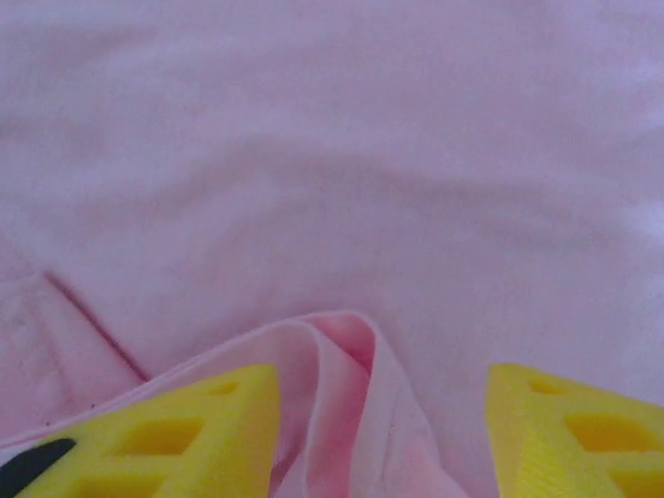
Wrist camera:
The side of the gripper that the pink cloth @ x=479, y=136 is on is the right.
